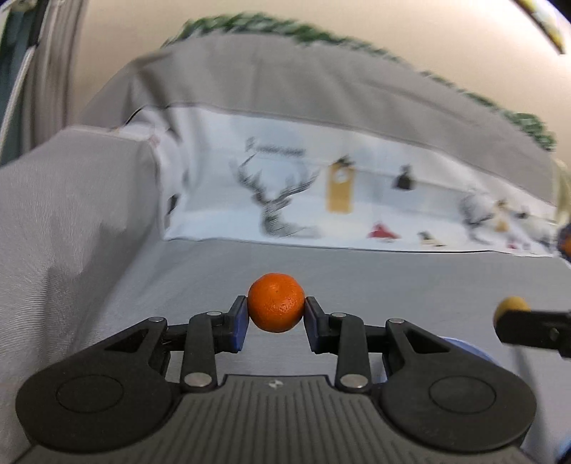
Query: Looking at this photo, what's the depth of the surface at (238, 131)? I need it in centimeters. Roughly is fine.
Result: Around 52 centimeters.
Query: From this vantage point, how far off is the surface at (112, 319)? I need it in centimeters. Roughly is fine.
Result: That's 23 centimeters.
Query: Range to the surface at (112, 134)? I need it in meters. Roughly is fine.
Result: It's roughly 0.32 meters from the lens.
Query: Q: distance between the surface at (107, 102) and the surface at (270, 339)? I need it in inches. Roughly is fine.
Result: Best guess: 25 inches.
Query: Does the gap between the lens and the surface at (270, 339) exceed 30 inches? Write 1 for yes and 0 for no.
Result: 0
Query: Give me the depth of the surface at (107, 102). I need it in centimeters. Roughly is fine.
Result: It's roughly 48 centimeters from the lens.
